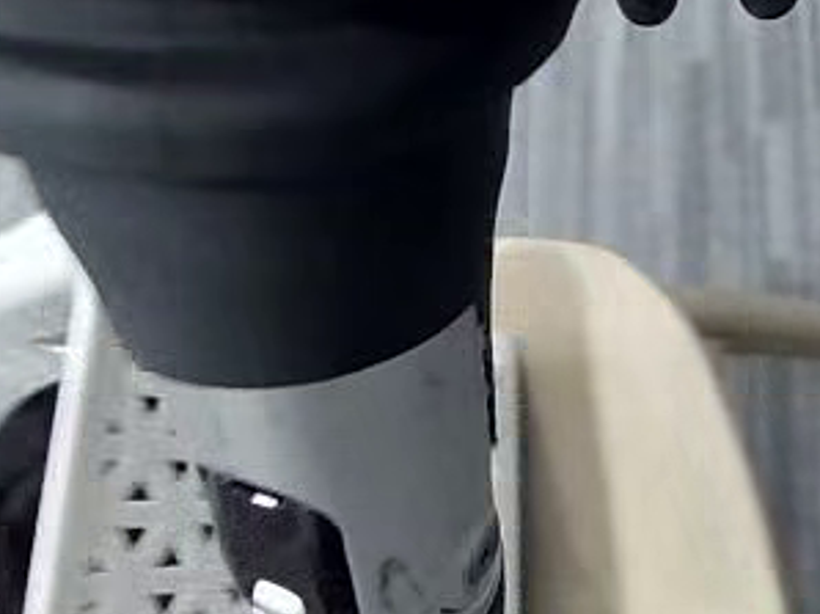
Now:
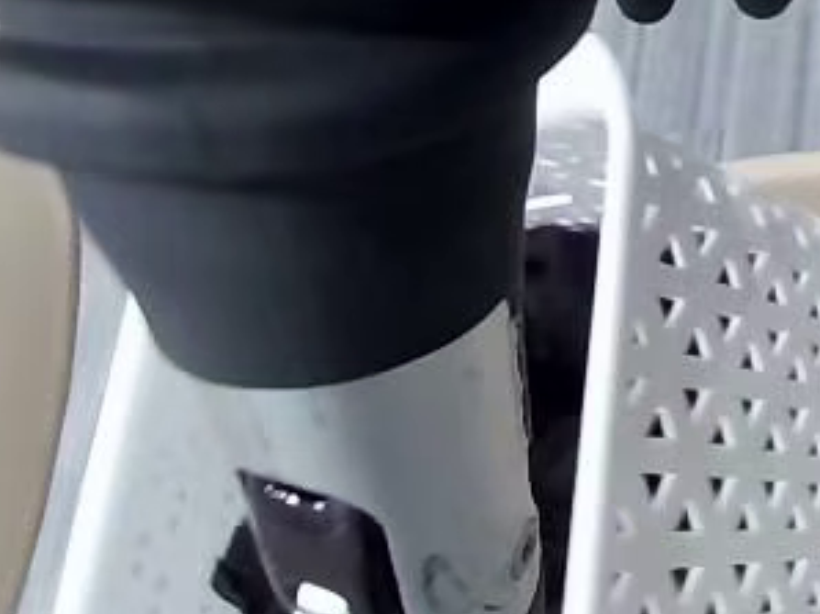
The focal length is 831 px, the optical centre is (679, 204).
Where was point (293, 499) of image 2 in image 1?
on the gripper
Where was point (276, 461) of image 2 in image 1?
on the gripper
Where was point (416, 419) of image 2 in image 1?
on the gripper
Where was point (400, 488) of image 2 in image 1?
on the gripper
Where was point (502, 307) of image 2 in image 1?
on the gripper
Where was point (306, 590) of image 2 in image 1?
on the gripper
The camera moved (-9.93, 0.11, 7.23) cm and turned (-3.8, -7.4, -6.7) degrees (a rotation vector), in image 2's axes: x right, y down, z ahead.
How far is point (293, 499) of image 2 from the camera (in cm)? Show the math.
In image 1: it moves with the camera, so can't triangulate
Estimated depth ≈ 6.2 cm
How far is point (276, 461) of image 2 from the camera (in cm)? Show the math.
In image 1: it moves with the camera, so can't triangulate
Estimated depth ≈ 6.0 cm
